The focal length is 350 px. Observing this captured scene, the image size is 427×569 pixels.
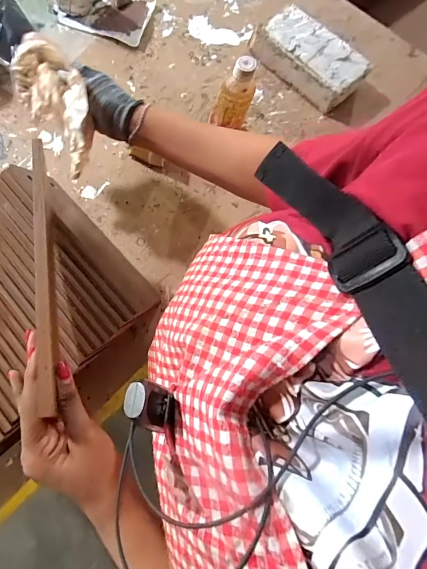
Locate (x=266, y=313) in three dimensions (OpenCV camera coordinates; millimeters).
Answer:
(26, 13, 217)

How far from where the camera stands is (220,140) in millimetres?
418

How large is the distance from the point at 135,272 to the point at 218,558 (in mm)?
417

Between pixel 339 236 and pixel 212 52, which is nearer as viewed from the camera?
pixel 339 236

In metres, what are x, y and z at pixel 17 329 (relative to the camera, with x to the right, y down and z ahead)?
(-0.258, 0.056, 0.421)

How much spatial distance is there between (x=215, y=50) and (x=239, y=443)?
2.515 feet

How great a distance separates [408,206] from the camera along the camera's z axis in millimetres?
189

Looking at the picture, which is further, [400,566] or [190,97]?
[190,97]

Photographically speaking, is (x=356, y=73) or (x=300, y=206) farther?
(x=356, y=73)

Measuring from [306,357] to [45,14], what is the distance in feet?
2.817

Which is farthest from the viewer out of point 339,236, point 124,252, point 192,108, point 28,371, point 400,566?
point 192,108

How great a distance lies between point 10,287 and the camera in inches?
16.93

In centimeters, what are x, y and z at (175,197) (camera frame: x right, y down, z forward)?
(-7.4, -16.3, 61.0)

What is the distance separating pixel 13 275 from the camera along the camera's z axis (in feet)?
1.424

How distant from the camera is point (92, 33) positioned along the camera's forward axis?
636 mm

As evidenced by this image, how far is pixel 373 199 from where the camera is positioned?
0.665ft

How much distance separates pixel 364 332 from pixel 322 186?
90mm

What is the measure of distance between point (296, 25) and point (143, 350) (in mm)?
678

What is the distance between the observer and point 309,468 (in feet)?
0.641

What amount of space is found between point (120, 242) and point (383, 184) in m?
0.452

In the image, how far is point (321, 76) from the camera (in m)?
0.648

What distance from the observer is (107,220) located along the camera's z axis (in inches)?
22.82

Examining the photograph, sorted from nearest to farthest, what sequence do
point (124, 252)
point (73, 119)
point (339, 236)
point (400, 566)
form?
point (400, 566), point (339, 236), point (73, 119), point (124, 252)
